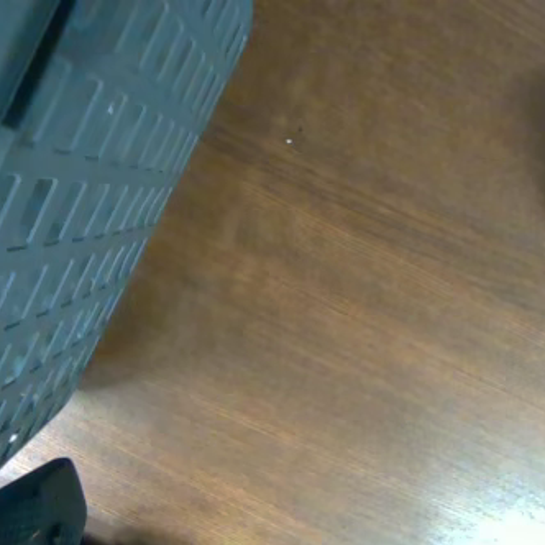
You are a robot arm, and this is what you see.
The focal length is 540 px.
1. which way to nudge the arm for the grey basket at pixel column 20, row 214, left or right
left
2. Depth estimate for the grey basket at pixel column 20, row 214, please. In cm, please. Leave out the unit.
16.8
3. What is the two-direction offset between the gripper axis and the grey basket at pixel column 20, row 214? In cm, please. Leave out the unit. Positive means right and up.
(-10.4, 2.2)
